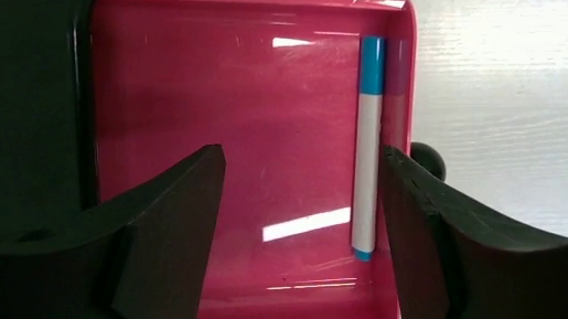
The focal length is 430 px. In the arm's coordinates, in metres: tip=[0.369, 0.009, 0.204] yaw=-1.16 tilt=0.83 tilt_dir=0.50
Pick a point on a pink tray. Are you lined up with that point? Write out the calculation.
Pink tray: pixel (250, 73)
Going straight down, the gripper lands at: (318, 129)
Offset right in the image ≈ -0.032 m
Offset up in the image ≈ 0.029 m
Image right, in the arm's axes = (cos(yaw), sin(yaw)) = (cos(-1.16), sin(-1.16)) = (0.399, -0.917)
Image up, in the arm's axes = (-sin(yaw), cos(yaw)) = (0.917, 0.399)
Move = offset right × image right + offset up × image up = -0.032 × (0.399, -0.917) + 0.029 × (0.917, 0.399) = (0.014, 0.041) m
Goal = tip + move = (0.369, 0.009) + (0.014, 0.041) = (0.383, 0.050) m
Length of the move = √(0.014² + 0.041²) = 0.043 m
Lined up (within 0.02 m)? 0.043 ≥ 0.02, so no
